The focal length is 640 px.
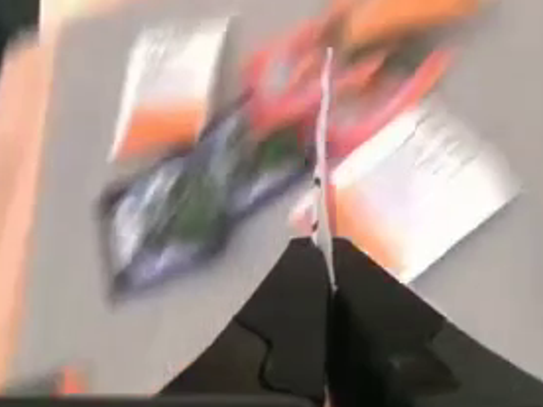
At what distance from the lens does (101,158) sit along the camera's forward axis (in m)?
0.383

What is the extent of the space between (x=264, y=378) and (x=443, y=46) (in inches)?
11.86

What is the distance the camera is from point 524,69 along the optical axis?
0.313m

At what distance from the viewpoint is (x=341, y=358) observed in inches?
3.45

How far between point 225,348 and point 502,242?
0.792 ft

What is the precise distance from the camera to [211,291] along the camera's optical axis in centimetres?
32.1

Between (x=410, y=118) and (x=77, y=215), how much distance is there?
0.645 ft

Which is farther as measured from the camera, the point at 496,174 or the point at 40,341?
the point at 40,341

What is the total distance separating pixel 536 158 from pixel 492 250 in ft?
0.161

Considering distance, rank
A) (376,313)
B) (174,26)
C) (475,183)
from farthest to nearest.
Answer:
(174,26) > (475,183) > (376,313)

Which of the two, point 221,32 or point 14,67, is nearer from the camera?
point 221,32

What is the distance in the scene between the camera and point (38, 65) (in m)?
0.437

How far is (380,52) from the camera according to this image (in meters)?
0.340

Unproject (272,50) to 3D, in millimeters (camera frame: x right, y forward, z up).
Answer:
(0, 367, 89)

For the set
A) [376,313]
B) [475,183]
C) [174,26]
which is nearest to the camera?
[376,313]

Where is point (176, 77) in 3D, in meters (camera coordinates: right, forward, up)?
(-0.058, 0.385, 0.077)

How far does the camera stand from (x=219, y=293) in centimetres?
32.0

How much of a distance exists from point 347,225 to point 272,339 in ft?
0.787

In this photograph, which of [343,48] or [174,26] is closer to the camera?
[343,48]

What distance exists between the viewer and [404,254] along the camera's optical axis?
0.969ft

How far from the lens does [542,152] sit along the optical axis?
29.5 cm

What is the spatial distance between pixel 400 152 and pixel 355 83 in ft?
0.161

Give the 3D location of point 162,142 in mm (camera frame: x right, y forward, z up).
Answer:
(-64, 369, 36)
